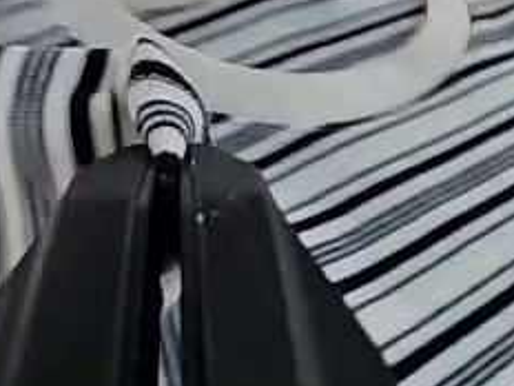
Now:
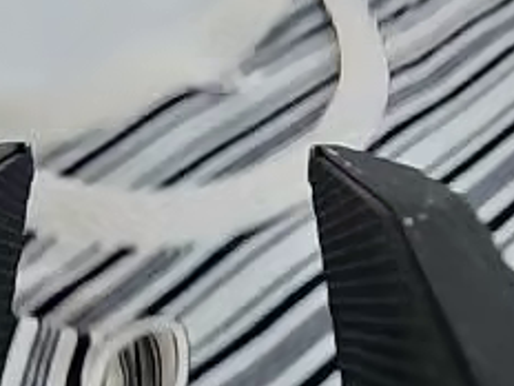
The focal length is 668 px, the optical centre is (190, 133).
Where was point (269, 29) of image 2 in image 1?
out of view
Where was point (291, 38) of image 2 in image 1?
out of view
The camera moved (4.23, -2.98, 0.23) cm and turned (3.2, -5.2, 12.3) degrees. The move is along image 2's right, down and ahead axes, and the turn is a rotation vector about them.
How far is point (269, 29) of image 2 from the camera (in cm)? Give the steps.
Match in image 1: out of view, so can't triangulate
Depth by eye ≈ 24.3 cm
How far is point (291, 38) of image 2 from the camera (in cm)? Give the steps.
Match in image 1: out of view, so can't triangulate
Depth by eye ≈ 23.9 cm
